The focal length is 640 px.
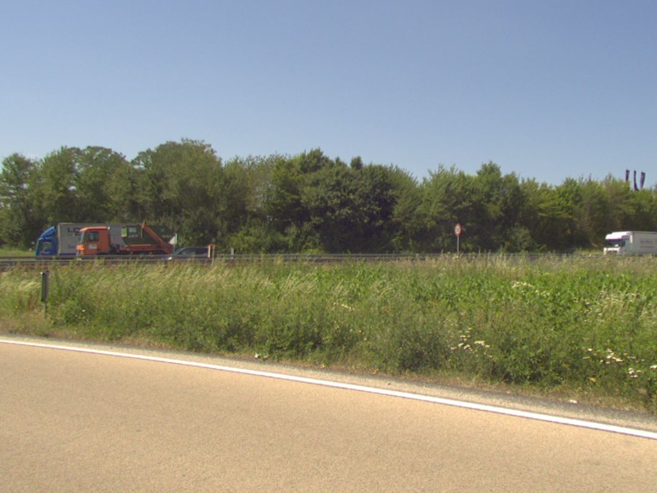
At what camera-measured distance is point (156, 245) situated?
4851 centimetres

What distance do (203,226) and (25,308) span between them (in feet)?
218

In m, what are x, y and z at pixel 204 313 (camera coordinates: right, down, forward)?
(-1.83, 0.97, 9.58)

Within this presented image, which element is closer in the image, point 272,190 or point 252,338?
point 252,338

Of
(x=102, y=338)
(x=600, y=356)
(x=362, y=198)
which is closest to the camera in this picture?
(x=600, y=356)

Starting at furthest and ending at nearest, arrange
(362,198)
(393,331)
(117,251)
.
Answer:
1. (362,198)
2. (117,251)
3. (393,331)

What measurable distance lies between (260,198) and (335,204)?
9.24 meters

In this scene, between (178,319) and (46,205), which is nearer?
(178,319)

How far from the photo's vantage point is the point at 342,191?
78903mm

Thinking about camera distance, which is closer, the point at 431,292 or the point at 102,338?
the point at 102,338

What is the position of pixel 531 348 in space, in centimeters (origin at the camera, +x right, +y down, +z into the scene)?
(219, 107, 687)

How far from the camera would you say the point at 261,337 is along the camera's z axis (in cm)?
834

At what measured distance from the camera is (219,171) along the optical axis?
80101 millimetres

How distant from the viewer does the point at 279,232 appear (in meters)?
79.6

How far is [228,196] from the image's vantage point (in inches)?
3150

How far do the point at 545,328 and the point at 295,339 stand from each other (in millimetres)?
2995

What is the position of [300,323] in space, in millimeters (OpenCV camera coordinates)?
(-364, 986, 8542)

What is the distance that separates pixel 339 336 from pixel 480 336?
171cm

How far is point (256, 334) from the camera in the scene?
8.71 metres

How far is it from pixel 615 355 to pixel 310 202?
72.4 m

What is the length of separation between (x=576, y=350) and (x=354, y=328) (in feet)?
9.09

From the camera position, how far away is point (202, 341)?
8441mm

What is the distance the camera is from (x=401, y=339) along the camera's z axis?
7.34m
